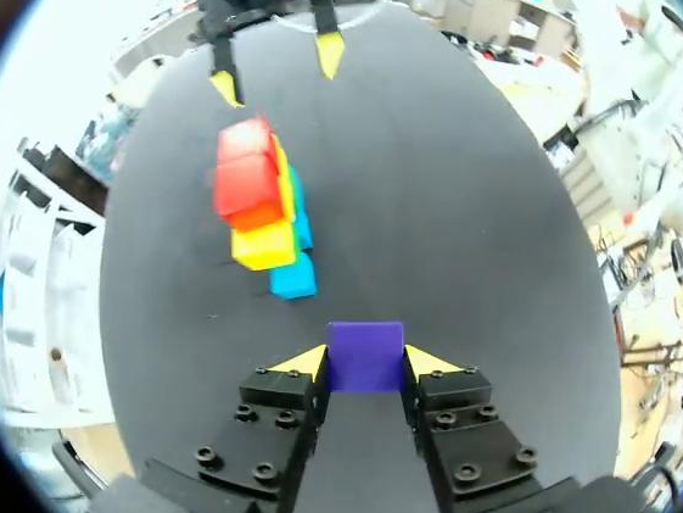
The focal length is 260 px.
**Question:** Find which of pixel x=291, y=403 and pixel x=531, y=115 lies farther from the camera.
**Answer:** pixel x=531, y=115

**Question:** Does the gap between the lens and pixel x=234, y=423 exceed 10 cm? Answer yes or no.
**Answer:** No

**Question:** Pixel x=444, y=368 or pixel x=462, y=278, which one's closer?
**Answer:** pixel x=444, y=368

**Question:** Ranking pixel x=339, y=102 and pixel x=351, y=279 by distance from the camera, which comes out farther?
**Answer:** pixel x=339, y=102

